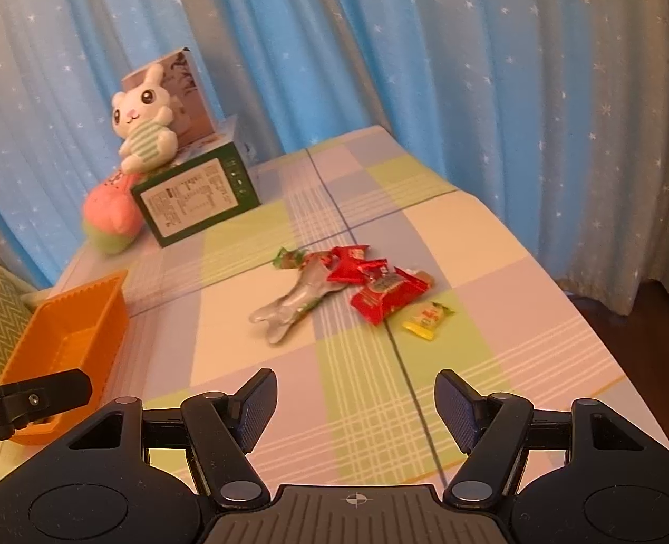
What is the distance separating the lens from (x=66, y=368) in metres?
0.495

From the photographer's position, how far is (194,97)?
684 millimetres

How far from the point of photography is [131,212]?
68.4cm

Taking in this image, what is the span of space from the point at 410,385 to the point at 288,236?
31.8 cm

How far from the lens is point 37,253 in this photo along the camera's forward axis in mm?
1267

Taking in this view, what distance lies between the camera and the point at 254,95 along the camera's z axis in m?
0.823

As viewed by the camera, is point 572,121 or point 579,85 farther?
point 572,121

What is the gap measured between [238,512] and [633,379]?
4.307ft

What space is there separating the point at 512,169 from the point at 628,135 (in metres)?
0.356

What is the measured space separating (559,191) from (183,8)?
42.80 inches

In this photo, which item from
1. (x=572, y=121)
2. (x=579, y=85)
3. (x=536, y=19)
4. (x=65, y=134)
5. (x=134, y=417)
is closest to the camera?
(x=134, y=417)

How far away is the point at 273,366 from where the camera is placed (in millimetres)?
390

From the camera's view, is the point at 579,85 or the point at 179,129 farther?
the point at 579,85

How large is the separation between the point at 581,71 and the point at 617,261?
618 mm

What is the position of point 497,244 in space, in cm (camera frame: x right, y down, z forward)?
(18.7, -3.3, 42.7)

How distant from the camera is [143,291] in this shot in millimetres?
588

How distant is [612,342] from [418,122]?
3.060 feet

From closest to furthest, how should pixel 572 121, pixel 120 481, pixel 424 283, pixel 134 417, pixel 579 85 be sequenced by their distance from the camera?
pixel 120 481
pixel 134 417
pixel 424 283
pixel 579 85
pixel 572 121

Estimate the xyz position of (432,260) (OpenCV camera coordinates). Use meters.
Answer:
(0.111, -0.013, 0.441)

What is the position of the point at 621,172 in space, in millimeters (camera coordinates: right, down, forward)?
(796, -285, 864)

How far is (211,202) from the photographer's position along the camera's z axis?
0.663 metres

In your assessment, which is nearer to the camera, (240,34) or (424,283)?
(424,283)

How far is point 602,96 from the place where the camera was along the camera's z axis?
766 millimetres
